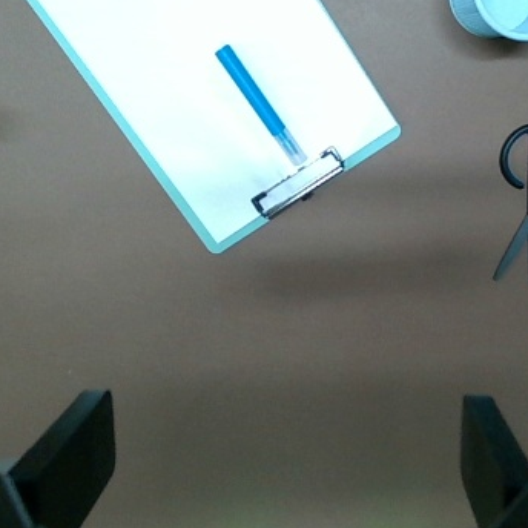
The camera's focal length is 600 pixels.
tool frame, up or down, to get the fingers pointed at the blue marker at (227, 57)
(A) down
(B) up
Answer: B
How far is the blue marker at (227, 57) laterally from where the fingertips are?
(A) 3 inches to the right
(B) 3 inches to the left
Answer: B
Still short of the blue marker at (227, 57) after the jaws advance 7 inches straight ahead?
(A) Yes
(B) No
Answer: A
